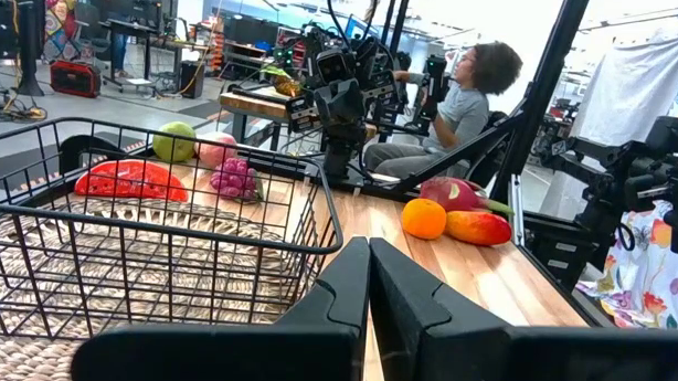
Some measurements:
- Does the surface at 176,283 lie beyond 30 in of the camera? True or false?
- False.
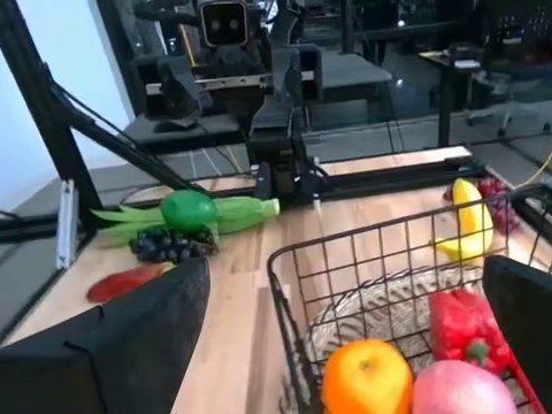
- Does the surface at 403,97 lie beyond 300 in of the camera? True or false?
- False.
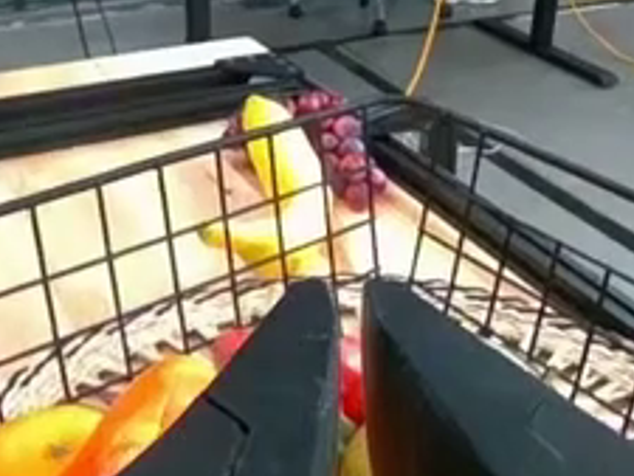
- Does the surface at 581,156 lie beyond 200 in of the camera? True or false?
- False.
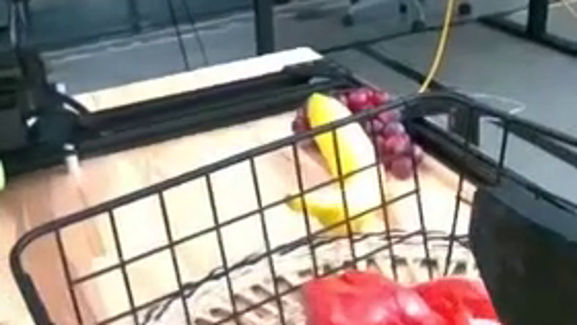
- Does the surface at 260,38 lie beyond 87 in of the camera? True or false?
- True.
